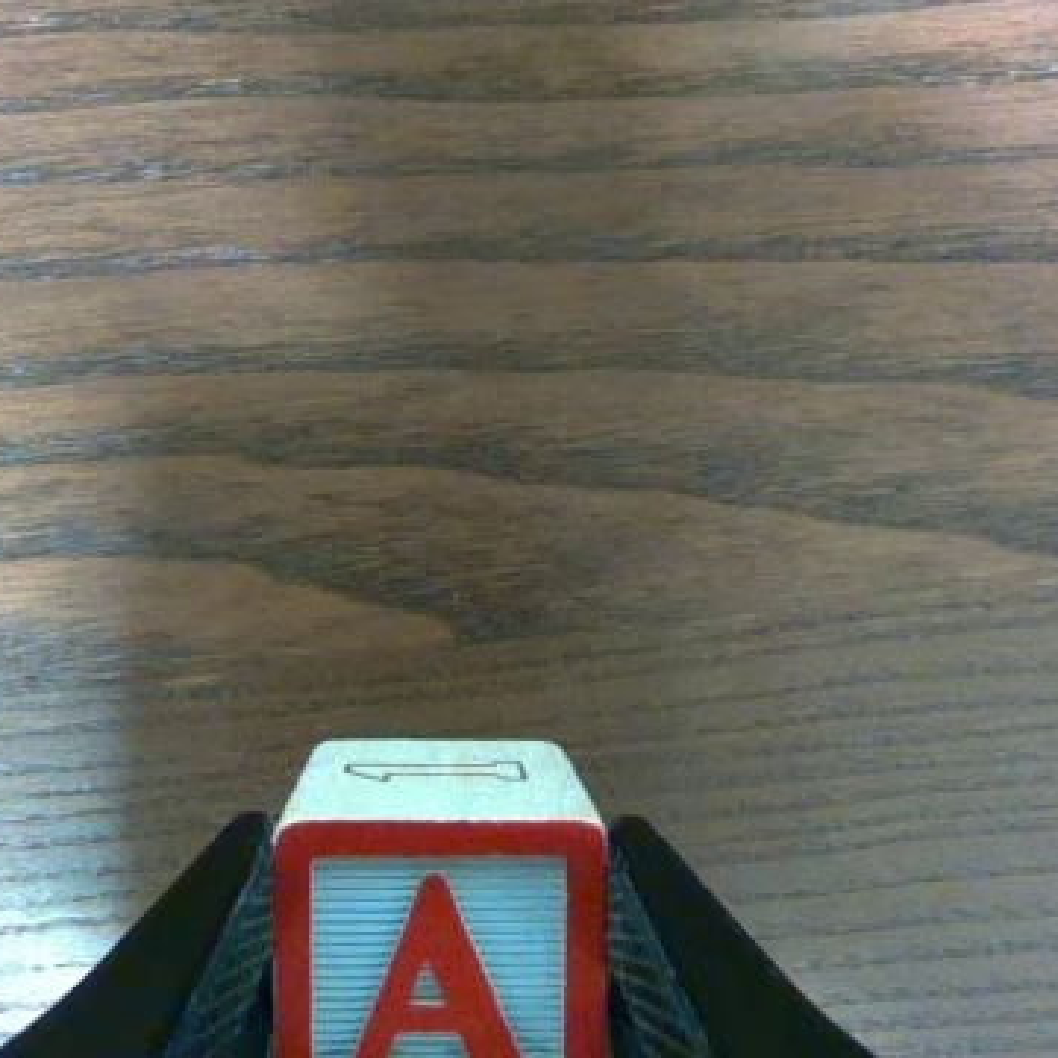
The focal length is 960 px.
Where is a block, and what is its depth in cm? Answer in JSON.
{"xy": [442, 839], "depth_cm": 8.3}
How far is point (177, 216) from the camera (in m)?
0.11
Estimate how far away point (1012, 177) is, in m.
0.12
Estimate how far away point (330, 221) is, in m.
0.11
